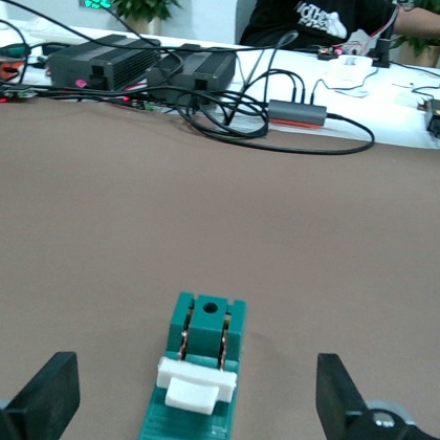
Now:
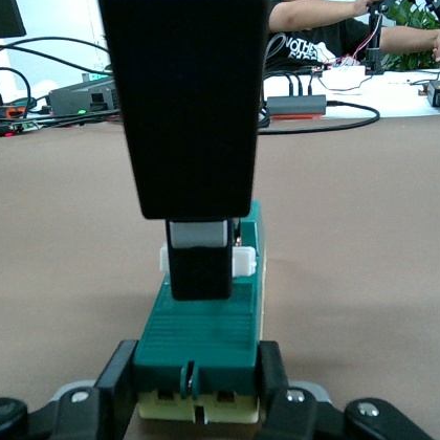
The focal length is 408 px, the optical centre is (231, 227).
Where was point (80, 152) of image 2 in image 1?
[77, 142]
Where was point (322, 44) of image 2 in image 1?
[335, 14]
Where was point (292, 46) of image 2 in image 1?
[304, 12]
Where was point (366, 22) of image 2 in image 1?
[383, 0]
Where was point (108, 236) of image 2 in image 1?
[103, 274]
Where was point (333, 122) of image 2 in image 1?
[329, 141]
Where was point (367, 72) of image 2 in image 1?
[373, 64]
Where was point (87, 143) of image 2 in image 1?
[84, 129]
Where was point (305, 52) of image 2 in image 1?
[316, 21]
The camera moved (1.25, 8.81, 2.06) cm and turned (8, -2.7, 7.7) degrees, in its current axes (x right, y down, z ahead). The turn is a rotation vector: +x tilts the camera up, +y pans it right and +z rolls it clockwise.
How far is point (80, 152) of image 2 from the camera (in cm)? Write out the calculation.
Same point in image 1: (77, 142)
Lens distortion: small
Without the rotation = (77, 142) rotated by (-8, 2.7, -7.7) degrees = (95, 220)
Parallax in y = 220 - 152 = 68 px
Pixels from centre = 220 - 227 = -7 px
Depth = (focal length · move down - pixels from centre · move ahead) / parallax = (408 · 8.81 - (-7) · 2.06) / 68 = (3594.48 - (-14.42)) / 68 = 3608.9 / 68 = 53.1 cm
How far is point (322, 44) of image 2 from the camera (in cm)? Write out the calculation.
Same point in image 1: (335, 14)
Lens distortion: small
Without the rotation = (335, 14) rotated by (-8, 2.7, -7.7) degrees = (324, 68)
Parallax in y = 68 - 44 = 24 px
Pixels from centre = 68 - 227 = -159 px
Depth = (focal length · move down - pixels from centre · move ahead) / parallax = (408 · 8.81 - (-159) · 2.06) / 24 = (3594.48 - (-327.54)) / 24 = 3922.02 / 24 = 163.4 cm
